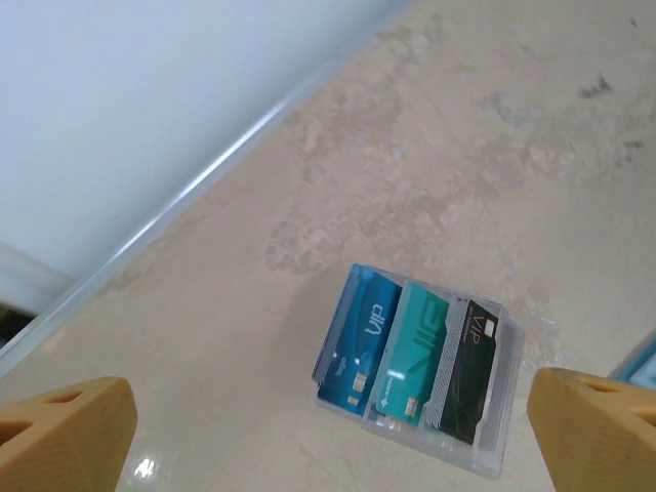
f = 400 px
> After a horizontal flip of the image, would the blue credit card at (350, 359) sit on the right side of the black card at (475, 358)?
Yes.
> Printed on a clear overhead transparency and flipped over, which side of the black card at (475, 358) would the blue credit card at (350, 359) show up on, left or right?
Right.
